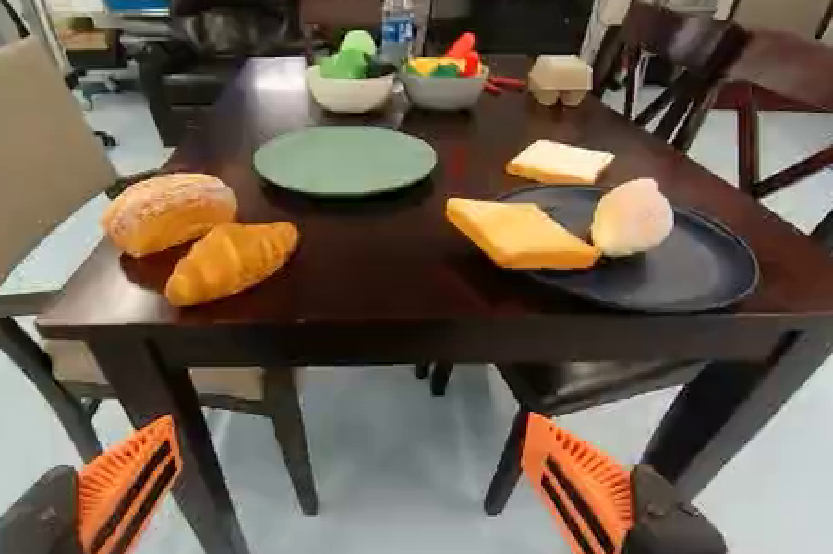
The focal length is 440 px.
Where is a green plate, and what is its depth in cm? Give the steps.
Position in the image: (348, 161)
Endpoints: (253, 163), (436, 163)
Size in the image = 436 − 253 = 183 px
Physical size ≈ 24.9 cm
Depth = focal length × physical size / size in the image = 440 × 24.9 / 183 = 59.9 cm
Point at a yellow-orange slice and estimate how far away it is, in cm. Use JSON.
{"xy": [519, 233], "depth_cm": 41.5}
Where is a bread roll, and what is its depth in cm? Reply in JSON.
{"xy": [170, 213], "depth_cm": 44.3}
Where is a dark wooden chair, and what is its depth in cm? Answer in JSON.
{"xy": [806, 91], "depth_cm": 68.3}
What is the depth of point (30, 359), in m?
0.72
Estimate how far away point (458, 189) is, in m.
0.57
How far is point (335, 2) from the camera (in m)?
1.18
